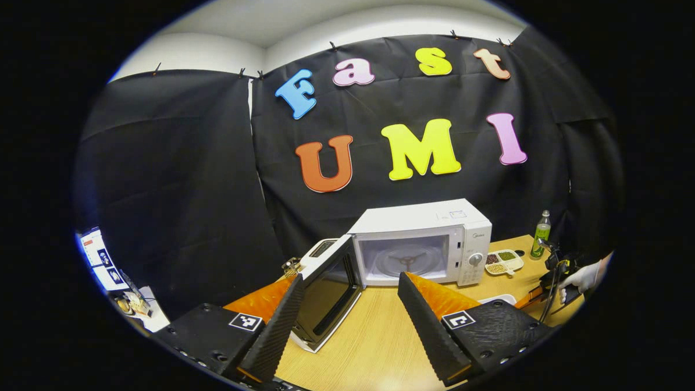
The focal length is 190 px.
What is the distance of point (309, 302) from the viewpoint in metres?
0.32

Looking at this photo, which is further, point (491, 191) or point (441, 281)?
point (491, 191)

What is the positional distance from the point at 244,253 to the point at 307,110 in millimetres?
913

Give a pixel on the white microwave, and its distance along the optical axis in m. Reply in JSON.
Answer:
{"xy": [421, 220], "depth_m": 0.480}

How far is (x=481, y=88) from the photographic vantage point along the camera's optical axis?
0.59 meters

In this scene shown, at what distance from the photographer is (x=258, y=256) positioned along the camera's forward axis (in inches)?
34.68

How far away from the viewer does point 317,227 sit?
0.92 meters

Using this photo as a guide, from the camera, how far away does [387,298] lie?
0.47 metres

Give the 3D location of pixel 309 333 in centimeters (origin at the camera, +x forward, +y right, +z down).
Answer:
(28.8, -8.7, 33.6)

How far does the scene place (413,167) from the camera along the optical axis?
78.7 cm

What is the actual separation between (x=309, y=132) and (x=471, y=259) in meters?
0.92

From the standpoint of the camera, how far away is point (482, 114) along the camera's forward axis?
628mm

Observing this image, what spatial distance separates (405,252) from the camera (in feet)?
2.02

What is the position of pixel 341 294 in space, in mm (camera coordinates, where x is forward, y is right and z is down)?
(453, -19, 312)

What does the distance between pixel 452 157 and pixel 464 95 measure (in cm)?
38.0

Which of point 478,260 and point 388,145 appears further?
point 388,145

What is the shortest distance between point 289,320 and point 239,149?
3.351ft

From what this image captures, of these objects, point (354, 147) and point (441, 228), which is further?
point (354, 147)

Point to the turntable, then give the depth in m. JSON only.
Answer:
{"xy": [406, 259], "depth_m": 0.587}
